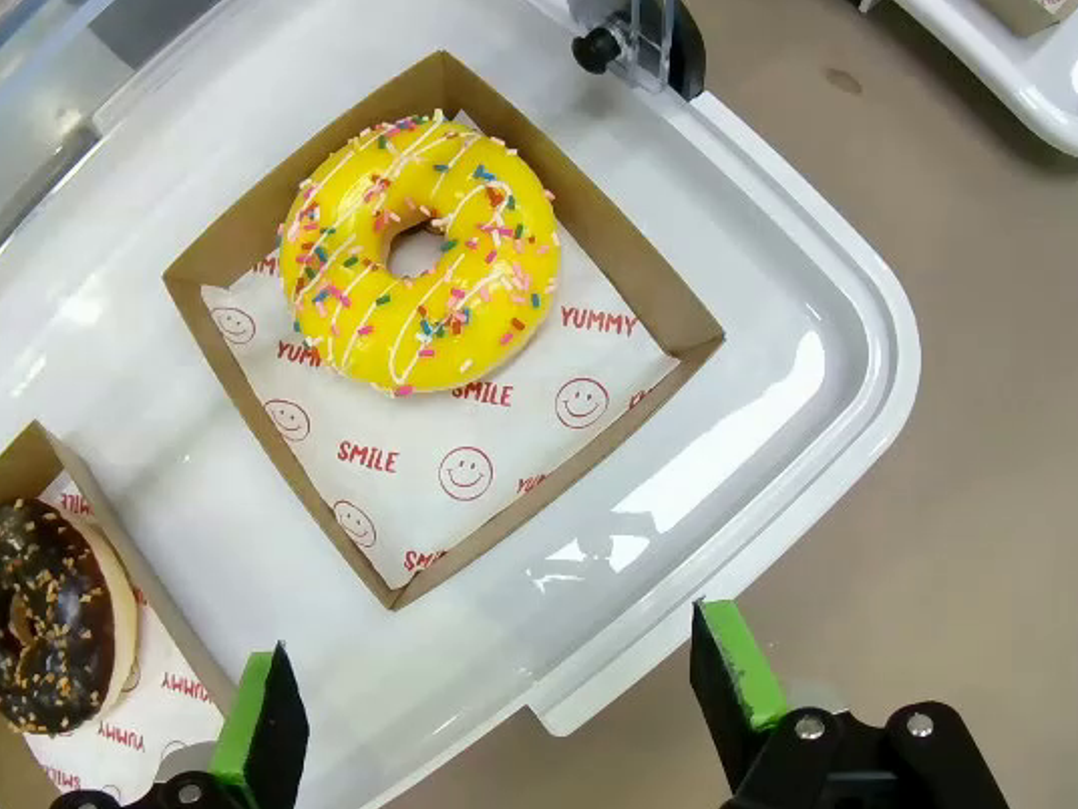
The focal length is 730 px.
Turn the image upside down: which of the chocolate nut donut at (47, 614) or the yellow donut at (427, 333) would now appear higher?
the chocolate nut donut
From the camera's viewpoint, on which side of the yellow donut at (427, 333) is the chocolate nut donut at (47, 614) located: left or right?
left
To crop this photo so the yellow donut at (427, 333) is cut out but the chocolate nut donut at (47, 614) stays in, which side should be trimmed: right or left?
right
